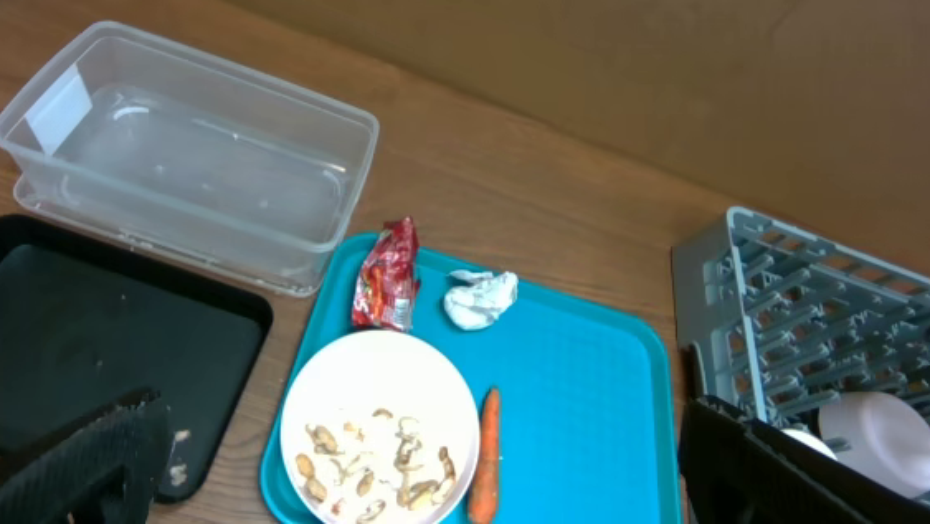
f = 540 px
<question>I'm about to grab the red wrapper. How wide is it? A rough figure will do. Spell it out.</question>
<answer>Six centimetres</answer>
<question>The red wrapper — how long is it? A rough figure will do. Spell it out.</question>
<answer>Eleven centimetres</answer>
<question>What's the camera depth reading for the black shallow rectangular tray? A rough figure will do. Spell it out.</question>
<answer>Forty-eight centimetres</answer>
